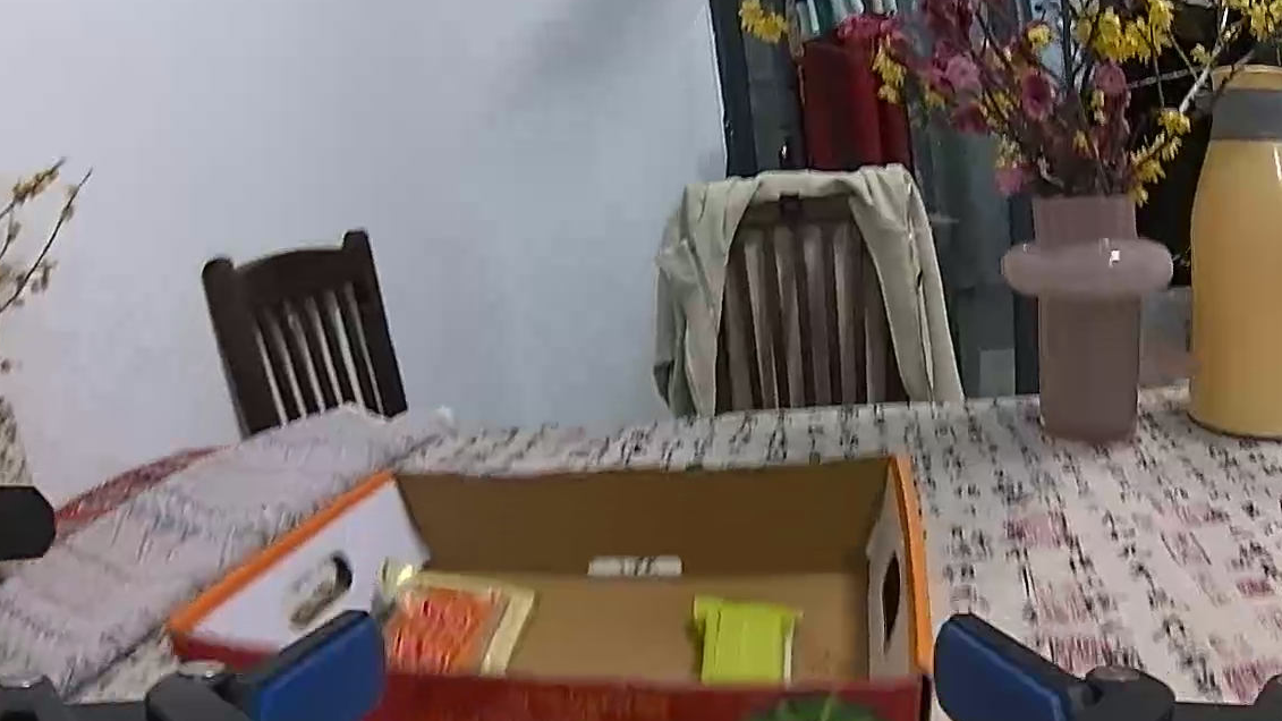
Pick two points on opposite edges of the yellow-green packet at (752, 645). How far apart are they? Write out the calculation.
Actual size ≈ 4.8 cm
Edges: (693, 638), (793, 650)
Size in pixels = √((793 - 693)² + (650 - 638)²) = 101 px
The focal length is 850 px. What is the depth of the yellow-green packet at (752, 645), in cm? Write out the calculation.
Depth = focal length × actual size / size in pixels = 850 × 4.8 / 101 = 40.4 cm
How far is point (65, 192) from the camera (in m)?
0.745
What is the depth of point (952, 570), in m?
0.466
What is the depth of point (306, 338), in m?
1.212
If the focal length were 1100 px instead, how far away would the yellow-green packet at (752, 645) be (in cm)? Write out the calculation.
Depth = focal length × actual size / size in pixels = 1100 × 4.8 / 101 = 52.3 cm
